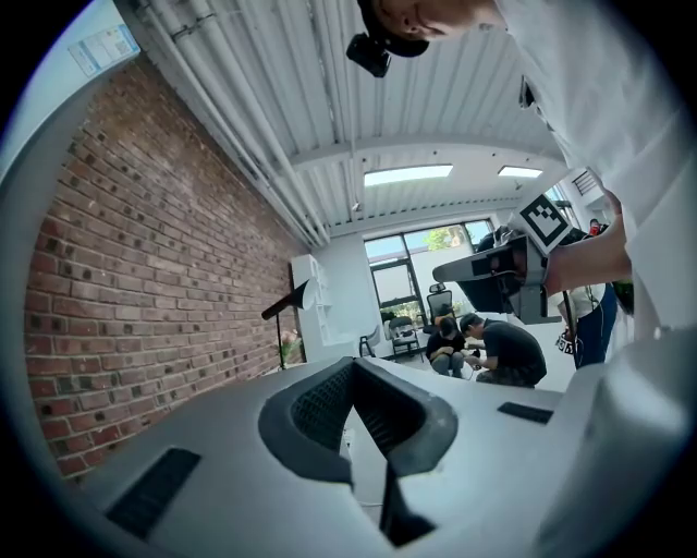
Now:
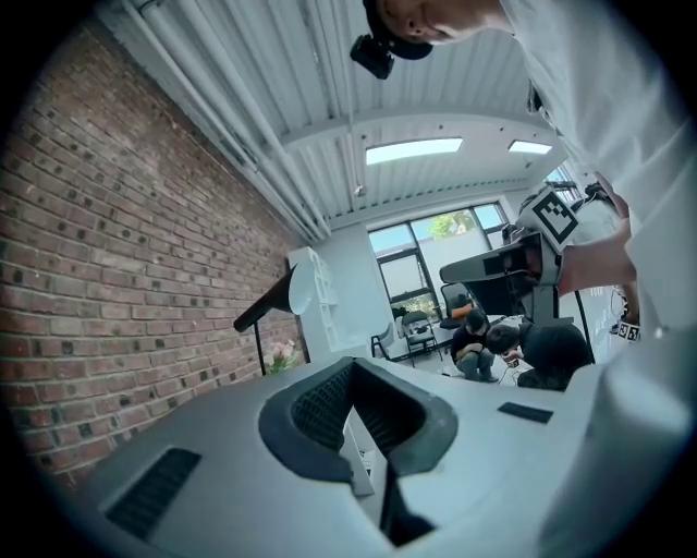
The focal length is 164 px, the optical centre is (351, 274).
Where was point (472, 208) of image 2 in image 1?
[463, 224]
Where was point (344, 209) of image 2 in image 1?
[343, 219]
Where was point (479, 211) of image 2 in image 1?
[470, 227]
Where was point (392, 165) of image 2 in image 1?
[389, 186]
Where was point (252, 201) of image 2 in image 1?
[263, 212]
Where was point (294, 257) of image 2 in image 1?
[297, 263]
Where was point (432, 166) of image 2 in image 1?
[426, 185]
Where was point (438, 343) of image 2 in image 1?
[421, 347]
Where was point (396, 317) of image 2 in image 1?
[385, 321]
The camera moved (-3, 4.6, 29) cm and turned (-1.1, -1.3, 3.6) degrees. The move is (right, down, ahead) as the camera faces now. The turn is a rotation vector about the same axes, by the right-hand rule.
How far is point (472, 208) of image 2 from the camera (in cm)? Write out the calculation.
Match in image 1: (463, 224)
Lens distortion: too large to triangulate
Depth: about 334.7 cm
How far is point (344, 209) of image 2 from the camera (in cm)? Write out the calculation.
Match in image 1: (343, 219)
Lens distortion: small
Without the rotation = (343, 219) rotated by (1.1, 1.3, -3.6) degrees = (343, 216)
Shift in y = 216 - 209 = 7 px, too small to triangulate
Depth: about 309.9 cm
